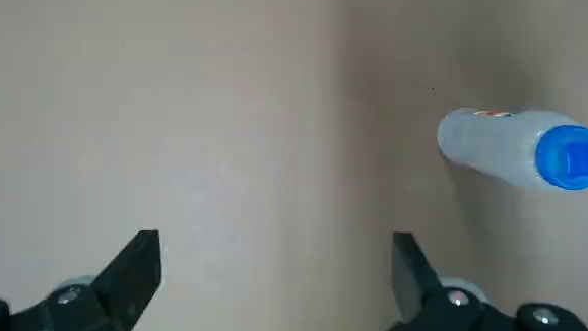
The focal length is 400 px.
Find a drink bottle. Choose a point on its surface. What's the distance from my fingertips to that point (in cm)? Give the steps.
Where the fingertips would meet: at (278, 238), depth ~ 15.6 cm
Drink bottle: at (527, 150), depth ~ 40.9 cm
Ahead = object depth - fingertip depth = 40.9 - 15.6 = 25.3 cm
Right of the fingertips ~ 24.7 cm
Down from the fingertips ~ -0.8 cm
Total distance = sqrt(ahead**2 + right**2 + down**2) = sqrt(25.3**2 + 24.7**2 + (-0.8)**2) = 35.4 cm
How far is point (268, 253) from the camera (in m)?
0.609
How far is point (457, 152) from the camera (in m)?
0.567
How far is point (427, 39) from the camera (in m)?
0.612
